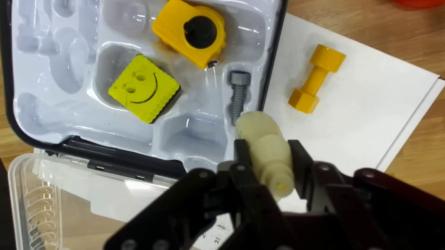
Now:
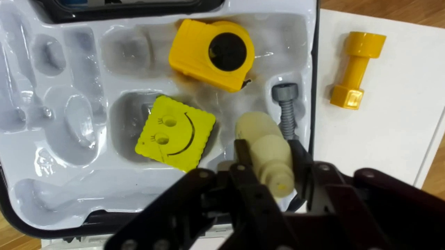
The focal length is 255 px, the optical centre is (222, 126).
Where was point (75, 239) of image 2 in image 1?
[54, 154]
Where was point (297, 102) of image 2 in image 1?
[247, 89]
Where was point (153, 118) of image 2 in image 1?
[129, 70]
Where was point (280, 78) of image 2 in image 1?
[239, 66]
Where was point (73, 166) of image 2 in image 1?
[63, 92]
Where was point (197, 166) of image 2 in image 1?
[155, 121]
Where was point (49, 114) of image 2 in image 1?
[57, 48]
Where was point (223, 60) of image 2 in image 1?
[195, 38]
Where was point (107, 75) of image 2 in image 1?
[103, 26]
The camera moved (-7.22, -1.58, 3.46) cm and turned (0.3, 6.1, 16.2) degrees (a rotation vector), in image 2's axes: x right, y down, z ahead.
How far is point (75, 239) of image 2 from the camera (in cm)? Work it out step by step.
Same point in image 1: (54, 154)
Lens distortion: small
With the camera's turn undone = (54, 154) rotated by (-0.3, -6.1, -16.2) degrees = (29, 211)
Shift in x = 29 − 75 = -46 px
Pixels from centre = 29 − 222 = -193 px
Depth = (focal length × move right − pixels from centre × move ahead) / shift = (255 × (-7.22) − (-193) × 3.46) / (-46) = (-1841.1 − (-667.78)) / (-46) = -1173.32 / (-46) = 25.5 cm
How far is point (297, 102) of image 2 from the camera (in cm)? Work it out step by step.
Same point in image 1: (247, 89)
Lens distortion: small
With the camera's turn undone = (247, 89) rotated by (-0.3, -6.1, -16.2) degrees = (209, 89)
Shift in x = 209 − 297 = -88 px
Pixels from centre = 209 − 222 = -13 px
Depth = (focal length × move right − pixels from centre × move ahead) / shift = (255 × (-7.22) − (-13) × 3.46) / (-88) = (-1841.1 − (-44.98)) / (-88) = -1796.12 / (-88) = 20.4 cm
